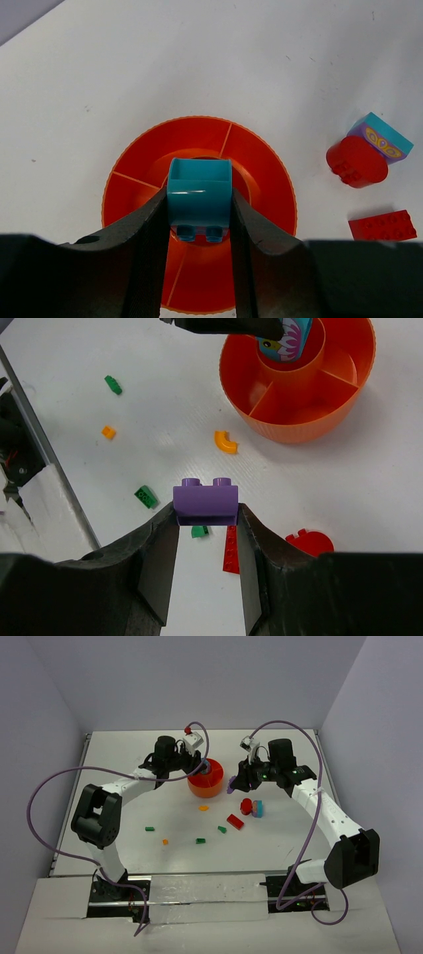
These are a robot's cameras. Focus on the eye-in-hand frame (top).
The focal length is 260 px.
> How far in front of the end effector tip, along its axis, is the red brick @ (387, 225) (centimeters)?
4.7 centimeters
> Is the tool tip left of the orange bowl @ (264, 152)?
yes
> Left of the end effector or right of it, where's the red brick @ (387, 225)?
right
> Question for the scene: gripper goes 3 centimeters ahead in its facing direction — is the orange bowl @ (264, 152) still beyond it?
yes
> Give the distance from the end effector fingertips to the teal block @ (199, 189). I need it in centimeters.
2.2 centimeters
